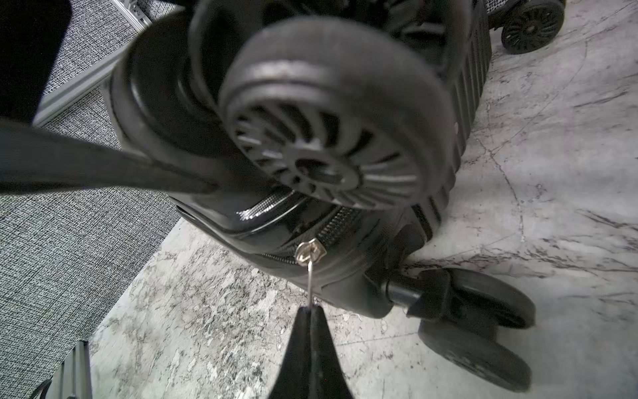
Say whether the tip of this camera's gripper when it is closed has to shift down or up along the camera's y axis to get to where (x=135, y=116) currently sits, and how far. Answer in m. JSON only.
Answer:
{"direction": "up", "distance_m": 0.071}

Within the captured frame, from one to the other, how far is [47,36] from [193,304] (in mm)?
404

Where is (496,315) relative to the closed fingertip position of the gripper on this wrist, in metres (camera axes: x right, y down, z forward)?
(0.106, 0.015, 0.033)

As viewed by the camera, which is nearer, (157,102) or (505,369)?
(157,102)

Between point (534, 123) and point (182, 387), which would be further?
point (182, 387)

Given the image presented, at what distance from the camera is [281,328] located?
0.813 ft

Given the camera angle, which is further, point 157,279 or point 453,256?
point 157,279

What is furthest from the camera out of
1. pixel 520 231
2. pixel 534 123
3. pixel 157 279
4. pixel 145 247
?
pixel 145 247

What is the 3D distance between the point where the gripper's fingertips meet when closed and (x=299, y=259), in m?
0.03

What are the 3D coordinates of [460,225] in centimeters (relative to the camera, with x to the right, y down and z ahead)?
(13.4, 2.6, 20.0)

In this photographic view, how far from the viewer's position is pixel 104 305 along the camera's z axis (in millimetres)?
579

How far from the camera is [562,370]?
4.83 inches

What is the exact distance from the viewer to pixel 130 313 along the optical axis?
0.50m

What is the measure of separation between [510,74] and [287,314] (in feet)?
1.24

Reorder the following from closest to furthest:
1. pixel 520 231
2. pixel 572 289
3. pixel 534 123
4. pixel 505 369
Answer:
pixel 505 369
pixel 572 289
pixel 520 231
pixel 534 123

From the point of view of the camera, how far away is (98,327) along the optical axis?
22.18 inches

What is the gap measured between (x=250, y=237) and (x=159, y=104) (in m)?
0.06

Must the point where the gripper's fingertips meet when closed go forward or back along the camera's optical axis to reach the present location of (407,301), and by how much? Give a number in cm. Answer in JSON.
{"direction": "forward", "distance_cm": 4.4}

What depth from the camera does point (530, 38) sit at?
26.3 centimetres

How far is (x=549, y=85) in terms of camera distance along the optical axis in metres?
0.23

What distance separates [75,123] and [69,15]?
696mm

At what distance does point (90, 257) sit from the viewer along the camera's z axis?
0.56 meters

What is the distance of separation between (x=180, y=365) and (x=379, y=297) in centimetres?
31.7

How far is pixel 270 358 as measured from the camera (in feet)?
0.77

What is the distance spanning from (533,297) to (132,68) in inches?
9.25

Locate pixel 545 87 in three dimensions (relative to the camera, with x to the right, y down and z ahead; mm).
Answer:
(245, -103, 232)

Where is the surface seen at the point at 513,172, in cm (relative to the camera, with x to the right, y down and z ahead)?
(18.2, -1.8, 20.0)
